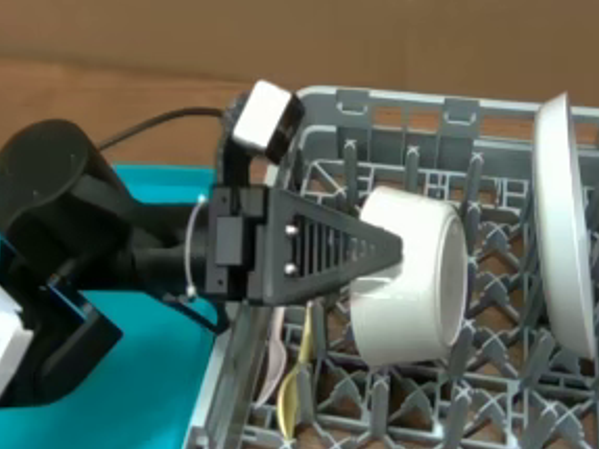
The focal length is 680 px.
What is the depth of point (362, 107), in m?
0.597
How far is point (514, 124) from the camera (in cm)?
58.6
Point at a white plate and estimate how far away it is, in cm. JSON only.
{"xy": [560, 197], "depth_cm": 39.3}
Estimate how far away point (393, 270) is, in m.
0.383
